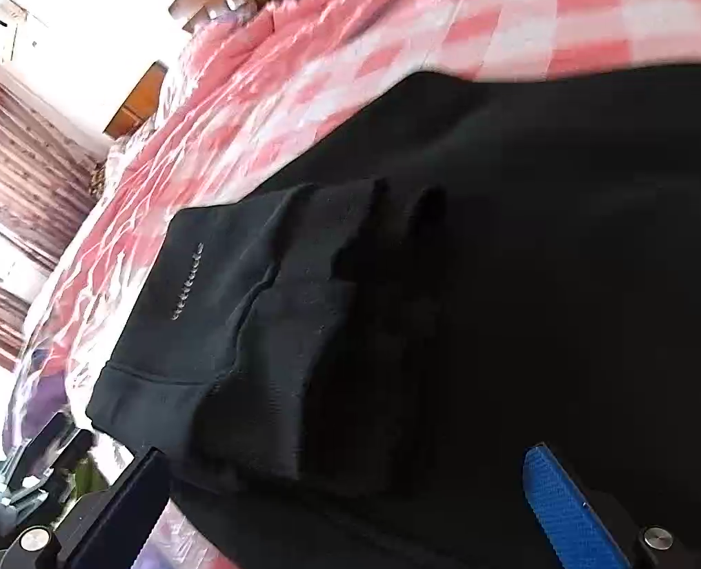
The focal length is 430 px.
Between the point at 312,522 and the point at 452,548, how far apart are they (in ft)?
0.258

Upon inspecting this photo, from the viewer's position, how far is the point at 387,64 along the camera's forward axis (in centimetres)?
43.9

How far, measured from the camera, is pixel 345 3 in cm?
101.0

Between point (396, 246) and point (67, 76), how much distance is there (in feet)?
13.009

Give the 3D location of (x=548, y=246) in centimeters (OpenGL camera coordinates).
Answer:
(9.4, 2.0, -18.8)

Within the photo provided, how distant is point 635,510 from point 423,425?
101mm

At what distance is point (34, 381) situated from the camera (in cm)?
76.0

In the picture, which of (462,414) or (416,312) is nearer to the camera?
(462,414)

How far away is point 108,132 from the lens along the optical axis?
326.0cm

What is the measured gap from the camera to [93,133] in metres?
3.449

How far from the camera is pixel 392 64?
0.431 m

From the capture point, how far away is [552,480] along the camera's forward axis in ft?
0.303

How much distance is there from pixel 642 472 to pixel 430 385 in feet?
0.343

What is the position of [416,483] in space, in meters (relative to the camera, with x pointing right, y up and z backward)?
(0.029, -0.087, -0.172)

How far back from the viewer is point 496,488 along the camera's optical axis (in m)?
0.150

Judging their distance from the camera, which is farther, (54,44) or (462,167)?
(54,44)

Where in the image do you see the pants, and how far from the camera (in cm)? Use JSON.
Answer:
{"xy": [555, 260], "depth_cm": 18.3}

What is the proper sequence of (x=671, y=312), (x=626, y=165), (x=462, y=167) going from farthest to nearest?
(x=462, y=167)
(x=626, y=165)
(x=671, y=312)
